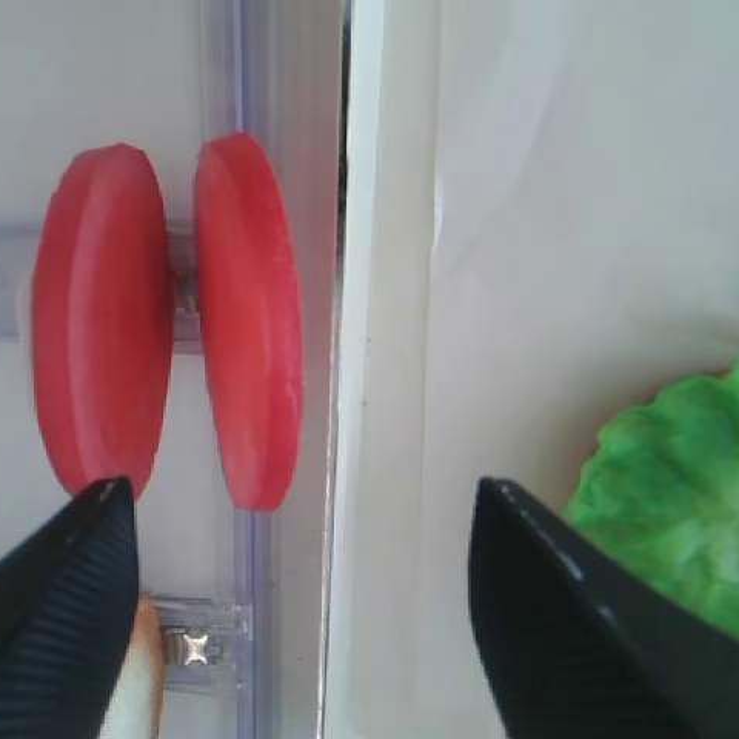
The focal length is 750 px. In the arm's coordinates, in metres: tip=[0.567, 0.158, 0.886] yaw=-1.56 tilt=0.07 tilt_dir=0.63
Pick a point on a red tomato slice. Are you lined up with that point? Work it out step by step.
Red tomato slice: pixel (247, 273)
Spot straight below the gripper: (307, 447)
Error right in the picture: about -0.012 m
Error up in the picture: about 0.032 m
Picture right, in the arm's axes = (cos(yaw), sin(yaw)) = (cos(-1.56), sin(-1.56)) = (0.011, -1.000)
Picture up, in the arm's axes = (-sin(yaw), cos(yaw)) = (1.000, 0.011)
Move = error right * picture right + error up * picture up = -0.012 * (0.011, -1.000) + 0.032 * (1.000, 0.011) = (0.032, 0.012) m
New position = tip + move = (0.567, 0.158) + (0.032, 0.012) = (0.599, 0.170) m
Distance to move = sqrt(0.032^2 + 0.012^2) = 0.034 m
Lined up (within 0.02 m)? 0.034 >= 0.02, so no
